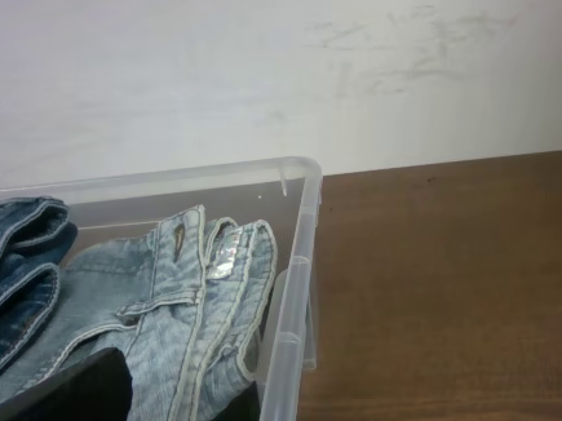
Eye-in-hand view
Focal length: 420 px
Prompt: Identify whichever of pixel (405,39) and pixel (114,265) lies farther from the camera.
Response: Pixel (405,39).

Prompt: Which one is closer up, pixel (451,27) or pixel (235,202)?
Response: pixel (235,202)

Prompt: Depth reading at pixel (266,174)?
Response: Its depth is about 32.7 centimetres.

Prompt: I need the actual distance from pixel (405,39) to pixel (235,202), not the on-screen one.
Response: I get 34.2 centimetres.

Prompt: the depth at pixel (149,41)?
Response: Depth: 56.3 centimetres.

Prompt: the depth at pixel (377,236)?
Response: 45.6 centimetres, roughly.

